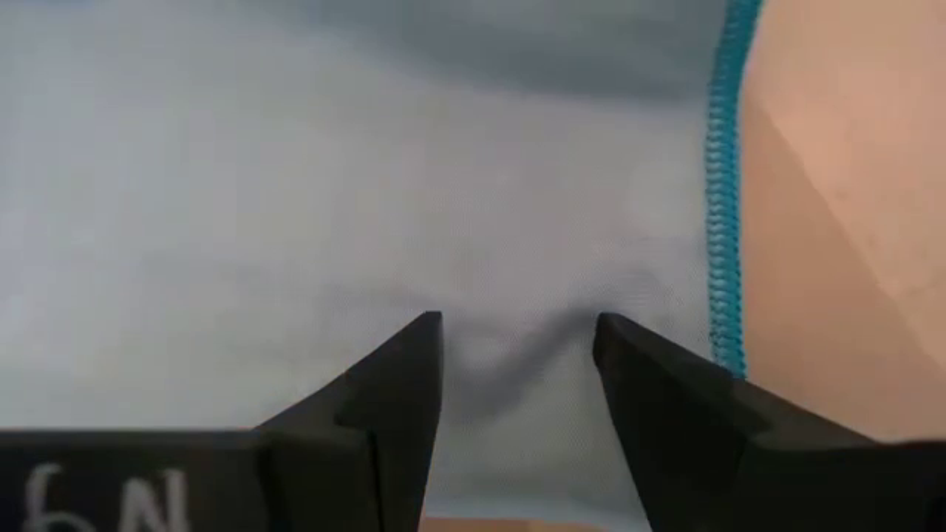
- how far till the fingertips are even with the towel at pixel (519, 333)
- Approx. 0.008 metres
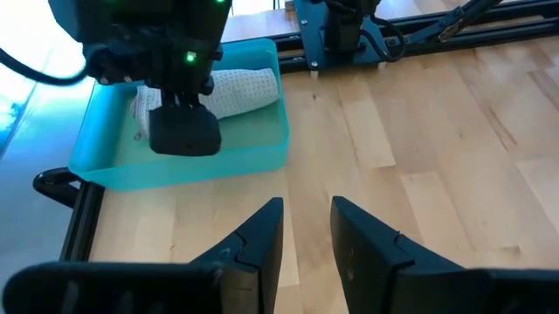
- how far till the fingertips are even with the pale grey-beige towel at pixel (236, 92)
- Approx. 0.281 metres
